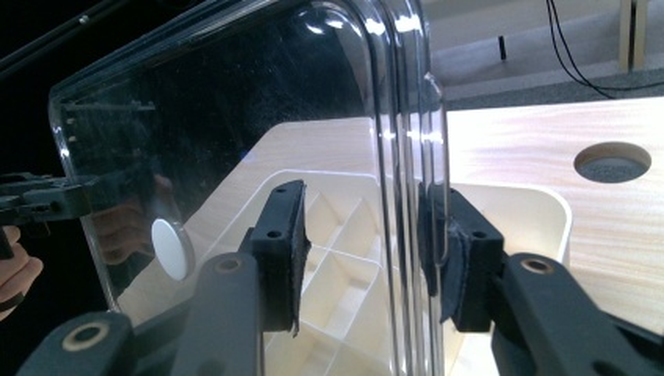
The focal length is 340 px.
(1) Determine whether point 505,320 is positioned farther from the camera than point 525,52.
(a) No (b) Yes
Solution: (a)
(2) Determine whether point 173,152 is positioned farther from the camera than point 630,193.
(a) Yes (b) No
Solution: (b)
(3) Determine whether point 426,263 is positioned farther from the camera than point 584,259.
(a) Yes (b) No
Solution: (b)
